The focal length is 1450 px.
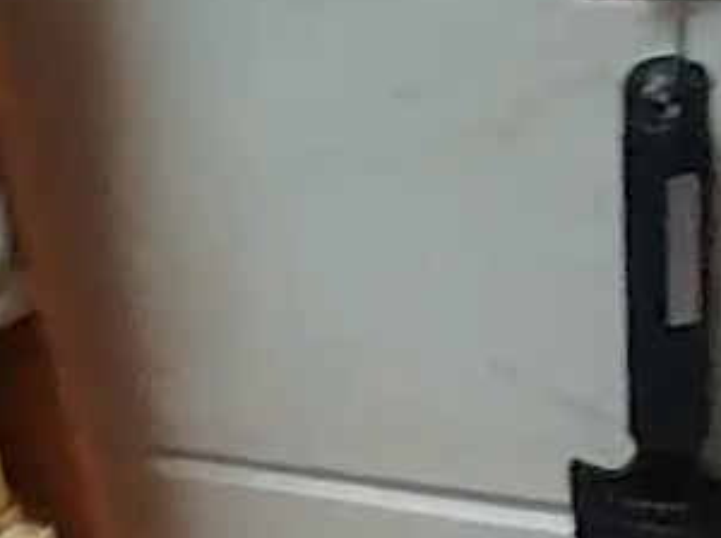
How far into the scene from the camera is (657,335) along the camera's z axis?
0.421 metres

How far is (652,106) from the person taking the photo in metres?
0.399

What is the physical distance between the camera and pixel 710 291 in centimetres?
42.2

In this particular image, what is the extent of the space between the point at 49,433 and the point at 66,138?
0.121m

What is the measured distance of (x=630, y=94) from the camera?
1.295 feet

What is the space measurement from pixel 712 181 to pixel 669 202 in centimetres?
1.5

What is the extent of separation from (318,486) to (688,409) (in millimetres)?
176

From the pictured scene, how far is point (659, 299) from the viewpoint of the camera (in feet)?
1.364

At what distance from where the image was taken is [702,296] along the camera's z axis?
1.377 feet

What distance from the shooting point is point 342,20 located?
0.514 meters

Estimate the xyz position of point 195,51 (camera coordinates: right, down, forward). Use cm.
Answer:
(-6.0, -8.0, 54.0)

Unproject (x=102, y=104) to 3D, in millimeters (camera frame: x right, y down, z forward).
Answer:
(-101, -64, 576)

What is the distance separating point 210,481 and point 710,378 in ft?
0.763

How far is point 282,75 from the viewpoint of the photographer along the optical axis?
0.544 metres

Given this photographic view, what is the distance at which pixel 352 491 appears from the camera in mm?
555

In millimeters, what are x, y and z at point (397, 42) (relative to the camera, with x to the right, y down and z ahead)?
(13, -79, 509)
